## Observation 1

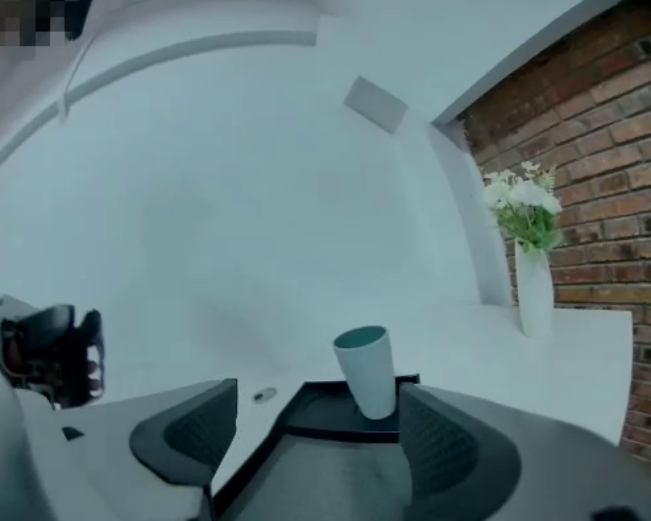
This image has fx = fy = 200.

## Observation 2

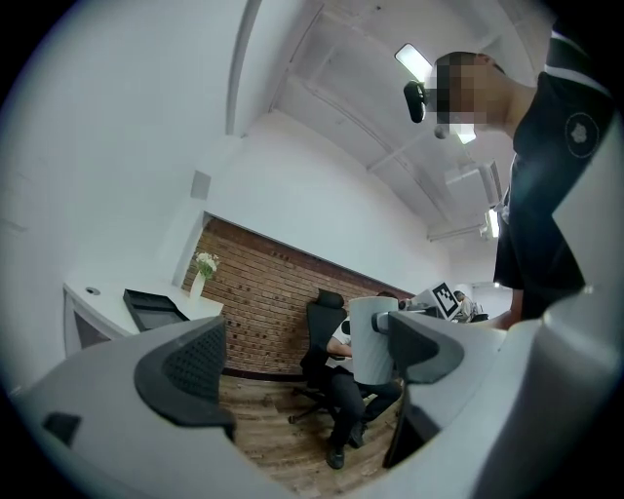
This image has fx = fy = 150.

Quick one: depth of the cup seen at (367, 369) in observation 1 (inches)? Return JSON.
{"answer_in": 8.6}

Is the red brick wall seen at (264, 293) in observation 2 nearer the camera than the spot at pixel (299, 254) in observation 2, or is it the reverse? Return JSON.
{"answer": "red brick wall seen at (264, 293) in observation 2"}

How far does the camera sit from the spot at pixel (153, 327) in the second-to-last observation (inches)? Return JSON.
{"answer_in": 15.9}

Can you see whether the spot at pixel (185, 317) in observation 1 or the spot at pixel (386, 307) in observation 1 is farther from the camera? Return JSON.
{"answer": "spot at pixel (386, 307) in observation 1"}

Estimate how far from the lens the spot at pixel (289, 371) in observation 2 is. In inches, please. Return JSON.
{"answer_in": 49.7}

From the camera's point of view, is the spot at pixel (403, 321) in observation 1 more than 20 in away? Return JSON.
{"answer": true}

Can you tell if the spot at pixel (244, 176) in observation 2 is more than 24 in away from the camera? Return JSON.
{"answer": true}

